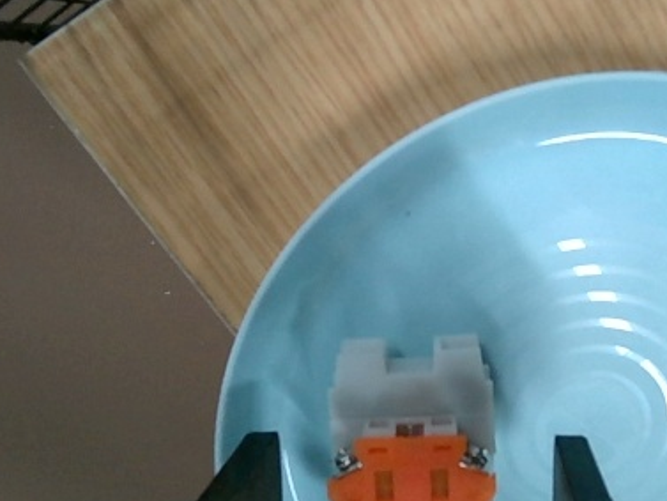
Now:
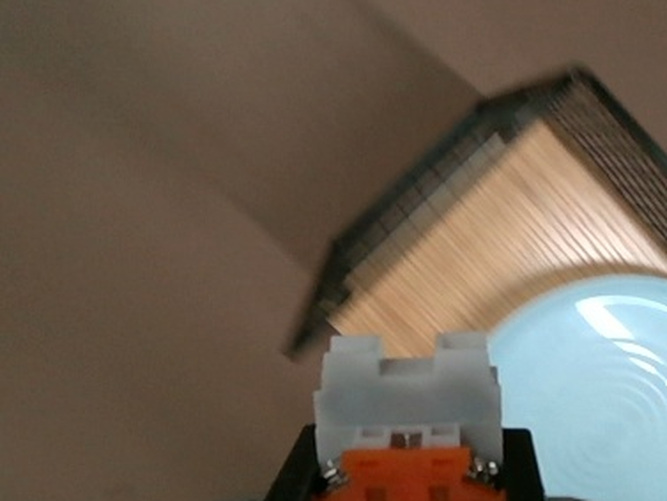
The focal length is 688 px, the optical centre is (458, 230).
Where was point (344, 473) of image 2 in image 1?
moved
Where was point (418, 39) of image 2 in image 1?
out of view
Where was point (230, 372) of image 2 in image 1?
out of view
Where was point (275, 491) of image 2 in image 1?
on the gripper
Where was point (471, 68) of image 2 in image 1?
out of view
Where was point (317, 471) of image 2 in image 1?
on the gripper
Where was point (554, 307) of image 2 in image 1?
[544, 148]
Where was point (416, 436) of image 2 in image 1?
moved
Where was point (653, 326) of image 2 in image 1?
out of view
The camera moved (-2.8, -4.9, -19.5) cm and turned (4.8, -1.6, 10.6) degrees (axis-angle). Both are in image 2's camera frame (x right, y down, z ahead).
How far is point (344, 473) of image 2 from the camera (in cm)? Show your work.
In image 1: it moved, so can't triangulate
Depth ~ 13.2 cm
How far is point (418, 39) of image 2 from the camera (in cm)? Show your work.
In image 1: out of view, so can't triangulate
Depth ~ 48.5 cm
